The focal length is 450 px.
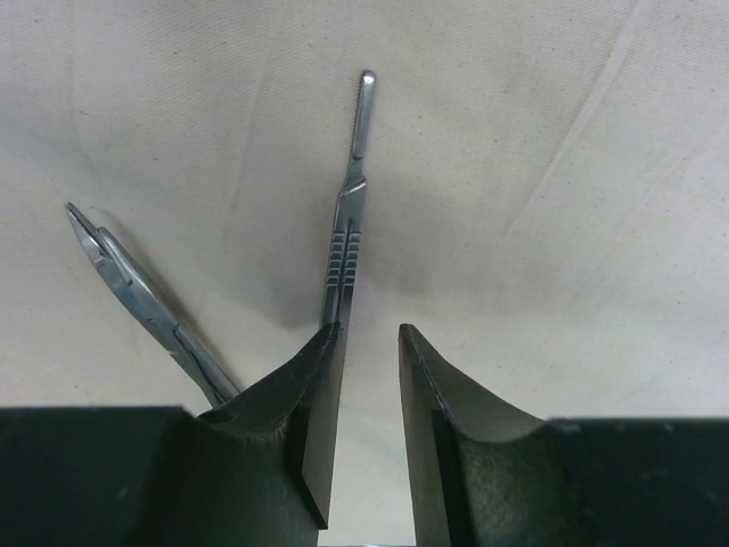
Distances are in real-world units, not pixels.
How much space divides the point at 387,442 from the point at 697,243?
0.155 metres

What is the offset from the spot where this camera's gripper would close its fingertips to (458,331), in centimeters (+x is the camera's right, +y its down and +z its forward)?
(3.4, 0.2, 2.5)

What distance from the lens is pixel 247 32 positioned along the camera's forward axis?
0.111 m

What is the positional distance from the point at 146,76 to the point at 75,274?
0.077m

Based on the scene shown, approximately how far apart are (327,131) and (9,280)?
4.91 inches

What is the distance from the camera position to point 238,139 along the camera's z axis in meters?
0.127

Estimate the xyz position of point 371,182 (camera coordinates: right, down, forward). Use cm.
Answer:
(-0.1, -3.0, 13.6)

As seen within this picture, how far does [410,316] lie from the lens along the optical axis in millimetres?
169

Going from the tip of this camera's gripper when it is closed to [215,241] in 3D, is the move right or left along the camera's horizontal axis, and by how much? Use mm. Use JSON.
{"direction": "left", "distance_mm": 50}

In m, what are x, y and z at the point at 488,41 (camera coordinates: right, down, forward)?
(0.029, -0.061, 0.113)

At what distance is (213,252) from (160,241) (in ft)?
0.057

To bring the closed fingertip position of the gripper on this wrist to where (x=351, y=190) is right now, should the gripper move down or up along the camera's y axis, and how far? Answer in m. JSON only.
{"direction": "up", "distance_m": 0.045}

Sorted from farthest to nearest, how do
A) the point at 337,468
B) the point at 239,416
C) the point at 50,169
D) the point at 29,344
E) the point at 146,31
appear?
the point at 337,468
the point at 29,344
the point at 50,169
the point at 146,31
the point at 239,416

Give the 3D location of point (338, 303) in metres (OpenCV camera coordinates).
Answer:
(-0.012, 0.008, 0.161)

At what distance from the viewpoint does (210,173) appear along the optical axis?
13.3 cm

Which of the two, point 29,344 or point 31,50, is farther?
point 29,344

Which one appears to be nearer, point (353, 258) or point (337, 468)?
point (353, 258)

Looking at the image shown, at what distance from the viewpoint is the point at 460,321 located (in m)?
0.172

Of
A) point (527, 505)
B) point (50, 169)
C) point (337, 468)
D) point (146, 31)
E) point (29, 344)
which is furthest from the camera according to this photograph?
point (337, 468)

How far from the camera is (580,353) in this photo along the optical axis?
0.606 ft

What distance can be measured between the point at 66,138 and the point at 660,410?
10.22 inches

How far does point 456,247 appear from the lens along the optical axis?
0.496 ft

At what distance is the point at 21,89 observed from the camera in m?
0.117

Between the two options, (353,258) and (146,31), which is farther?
(353,258)

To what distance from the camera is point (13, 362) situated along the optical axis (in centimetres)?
17.9

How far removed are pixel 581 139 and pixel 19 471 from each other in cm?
14.1

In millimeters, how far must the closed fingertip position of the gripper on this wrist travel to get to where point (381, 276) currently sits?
21
